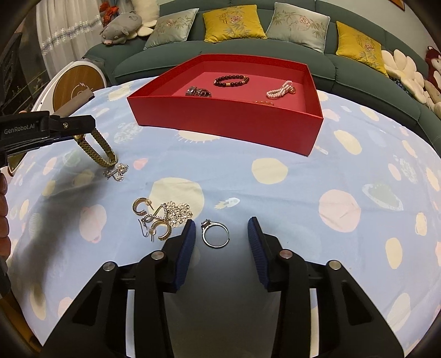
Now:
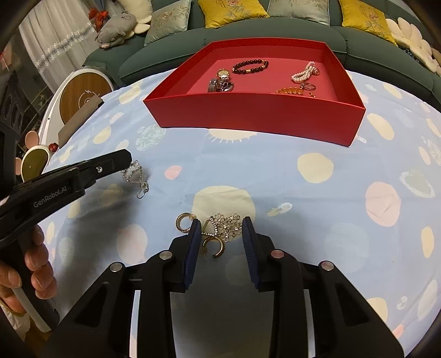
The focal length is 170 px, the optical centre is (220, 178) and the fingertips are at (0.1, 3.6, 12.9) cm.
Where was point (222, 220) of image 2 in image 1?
[172, 207]
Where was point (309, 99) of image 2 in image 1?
[272, 108]
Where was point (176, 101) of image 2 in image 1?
[155, 101]
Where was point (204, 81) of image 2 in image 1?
[185, 89]
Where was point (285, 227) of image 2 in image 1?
[230, 220]
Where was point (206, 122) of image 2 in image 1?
[178, 124]
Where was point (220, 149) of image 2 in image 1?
[185, 148]
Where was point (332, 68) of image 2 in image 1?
[308, 88]
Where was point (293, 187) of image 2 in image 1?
[244, 185]
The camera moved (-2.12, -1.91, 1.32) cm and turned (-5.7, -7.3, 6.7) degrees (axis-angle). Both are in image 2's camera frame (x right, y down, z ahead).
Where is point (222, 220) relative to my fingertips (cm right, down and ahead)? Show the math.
Same point in image 1: (172, 207)
Lens distortion: small
Corrected for the turn = (172, 207) rotated by (5.7, 7.3, -6.7) degrees = (198, 193)
Disparity in y = 193 - 220 = -27 px
Pixels from centre = 193 - 178 = 15 px
Depth = (focal length * move down - pixels from centre * move ahead) / disparity = (170 * (-1.91) - 15 * 1.32) / (-27) = (-324.7 - 19.8) / (-27) = -344.5 / (-27) = 12.8 cm
Right of the camera = (x - centre x) * depth / focal length = (222 - 220) * 12.8 / 170 = 0.2 cm
Down from the camera = (y - centre y) * depth / focal length = (220 - 178) * 12.8 / 170 = 3.2 cm
From the fingertips = (right, down, depth) - fingertips = (0.2, 3.2, 12.8) - (0.1, 3.6, 12.9) = (0.1, -0.4, -0.1) cm
Between the fingers? yes
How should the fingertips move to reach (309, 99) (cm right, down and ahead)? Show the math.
Same point in image 1: (272, 108)
Lens distortion: too large to triangulate
Depth by eye ≈ 11.4 cm
Right of the camera ≈ 7.2 cm
Down from the camera ≈ -6.5 cm
From the fingertips = (right, down, depth) - fingertips = (7.2, -6.5, 11.4) - (0.1, 3.6, 12.9) = (7.1, -10.1, -1.5) cm
Between the fingers? no
